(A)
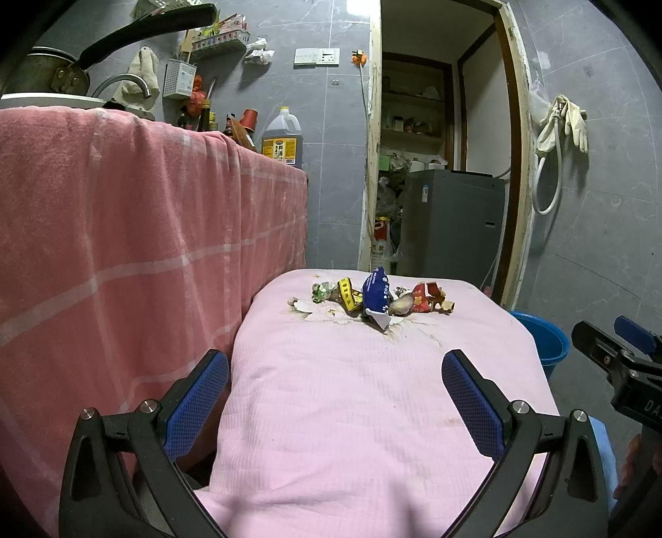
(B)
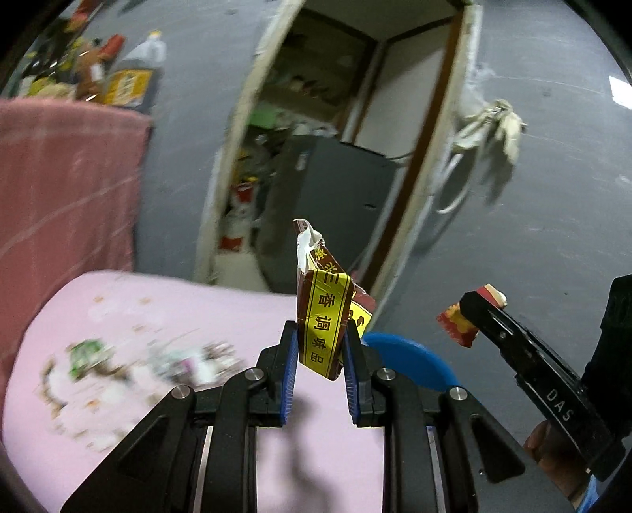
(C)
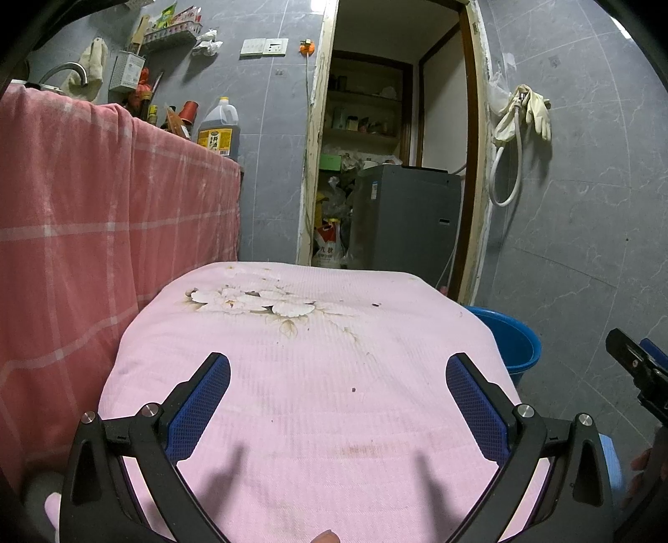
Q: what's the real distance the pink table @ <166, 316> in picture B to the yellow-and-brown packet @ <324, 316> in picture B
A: 9.9 inches
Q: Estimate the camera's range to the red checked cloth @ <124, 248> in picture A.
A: 5.3 inches
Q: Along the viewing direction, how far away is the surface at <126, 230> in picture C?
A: 8.7 inches
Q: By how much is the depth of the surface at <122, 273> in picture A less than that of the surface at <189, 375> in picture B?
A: 2.1 inches
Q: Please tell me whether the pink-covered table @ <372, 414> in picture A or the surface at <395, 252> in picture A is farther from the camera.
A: the surface at <395, 252> in picture A
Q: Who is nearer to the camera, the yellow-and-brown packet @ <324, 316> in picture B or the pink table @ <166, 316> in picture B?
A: the yellow-and-brown packet
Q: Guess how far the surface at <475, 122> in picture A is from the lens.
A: 57.1 inches
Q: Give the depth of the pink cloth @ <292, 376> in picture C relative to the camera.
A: 7.4 inches
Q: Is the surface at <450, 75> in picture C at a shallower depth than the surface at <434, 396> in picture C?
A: no
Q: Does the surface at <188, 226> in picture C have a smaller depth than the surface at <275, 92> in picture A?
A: yes
